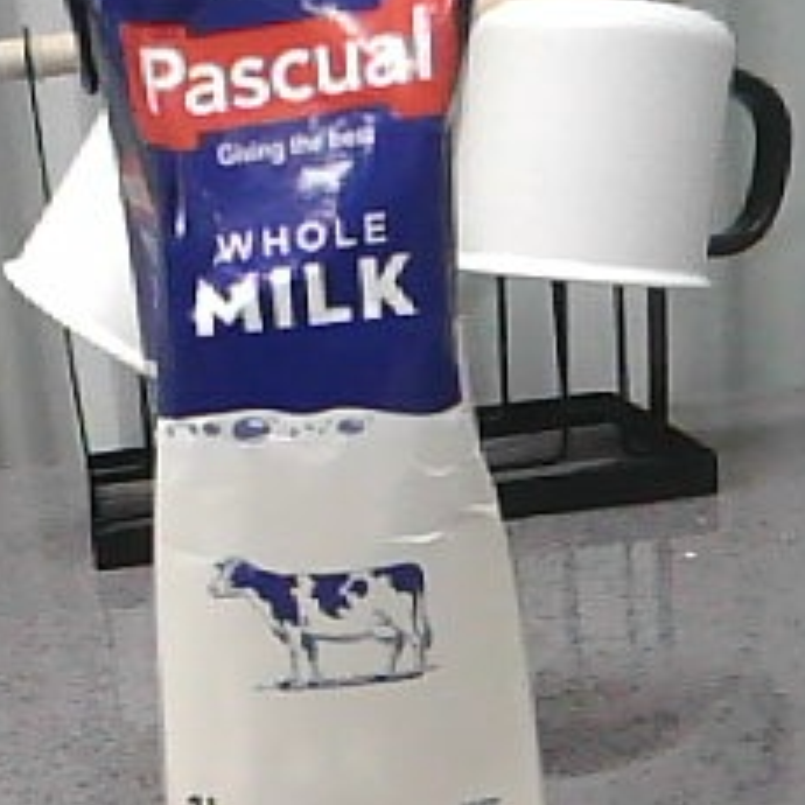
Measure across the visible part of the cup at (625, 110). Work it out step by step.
Actual size ≈ 8.5 cm
Opposite edges: (612, 280), (635, 1)
Apparent size = √((635 − 612)² + (280 − 1)²) = 280 px
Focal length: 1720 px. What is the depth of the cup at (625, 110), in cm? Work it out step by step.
Distance = focal length × actual size / apparent size = 1720 × 8.5 / 280 = 52.2 cm
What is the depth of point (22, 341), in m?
0.78
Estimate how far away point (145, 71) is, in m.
0.28
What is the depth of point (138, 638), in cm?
53.6
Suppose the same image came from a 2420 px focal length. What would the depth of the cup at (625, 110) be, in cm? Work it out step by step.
Distance = focal length × actual size / apparent size = 2420 × 8.5 / 280 = 73.5 cm
